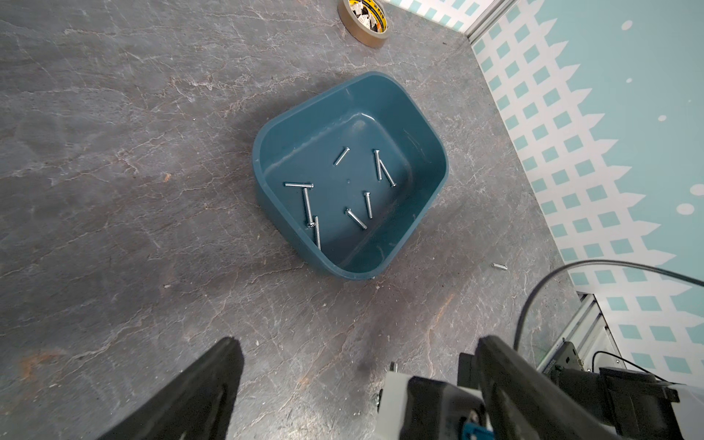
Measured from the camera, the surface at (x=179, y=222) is 21.6 cm away.
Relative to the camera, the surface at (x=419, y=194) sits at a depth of 33.5 cm.
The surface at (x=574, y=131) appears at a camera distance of 58.0 cm.
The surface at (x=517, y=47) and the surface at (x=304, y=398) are 85.4 cm apart.
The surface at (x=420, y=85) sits 48.0 cm from the camera.
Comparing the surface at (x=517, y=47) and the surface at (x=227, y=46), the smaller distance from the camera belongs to the surface at (x=227, y=46).
